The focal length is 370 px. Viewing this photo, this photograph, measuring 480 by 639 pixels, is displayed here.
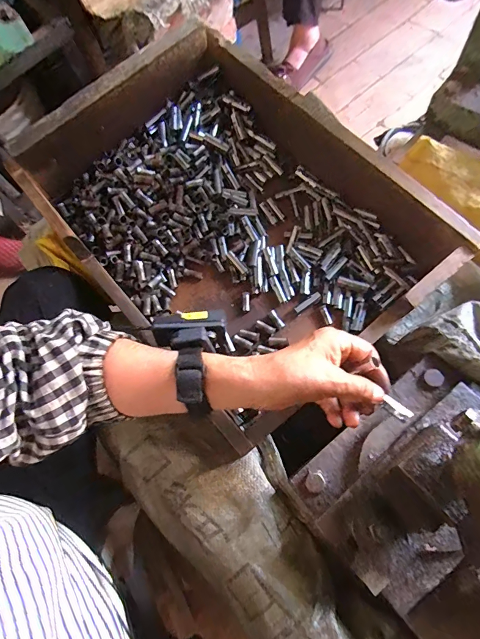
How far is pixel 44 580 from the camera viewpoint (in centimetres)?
27.1

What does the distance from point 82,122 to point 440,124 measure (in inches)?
20.18

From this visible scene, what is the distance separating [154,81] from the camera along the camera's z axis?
0.506 metres

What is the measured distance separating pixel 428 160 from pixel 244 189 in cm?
27.0

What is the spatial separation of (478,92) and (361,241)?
0.992 feet

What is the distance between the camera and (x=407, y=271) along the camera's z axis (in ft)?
1.522

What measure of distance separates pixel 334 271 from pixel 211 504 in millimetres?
310

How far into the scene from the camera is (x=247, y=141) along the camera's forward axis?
1.774 feet

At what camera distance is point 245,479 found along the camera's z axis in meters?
0.409

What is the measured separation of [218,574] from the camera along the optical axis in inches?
15.49

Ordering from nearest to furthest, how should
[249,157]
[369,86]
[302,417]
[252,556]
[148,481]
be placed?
[252,556], [148,481], [249,157], [302,417], [369,86]

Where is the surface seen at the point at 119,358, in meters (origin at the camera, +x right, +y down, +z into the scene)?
(-0.107, 0.035, 0.323)

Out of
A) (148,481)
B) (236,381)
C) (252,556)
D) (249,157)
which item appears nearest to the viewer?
(236,381)

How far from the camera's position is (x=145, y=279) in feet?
1.527

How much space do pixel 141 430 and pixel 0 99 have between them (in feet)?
2.719

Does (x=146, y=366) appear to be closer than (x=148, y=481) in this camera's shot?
Yes

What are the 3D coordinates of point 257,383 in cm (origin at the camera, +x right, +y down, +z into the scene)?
(1.4, 5.5, 31.2)

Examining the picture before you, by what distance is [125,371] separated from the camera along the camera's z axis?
12.59 inches

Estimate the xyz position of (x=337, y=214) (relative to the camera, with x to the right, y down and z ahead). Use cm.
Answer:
(12.5, -13.4, 49.7)

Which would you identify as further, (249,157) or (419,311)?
(249,157)

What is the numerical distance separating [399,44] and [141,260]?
124.4 cm

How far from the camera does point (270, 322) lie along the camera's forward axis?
18.63 inches
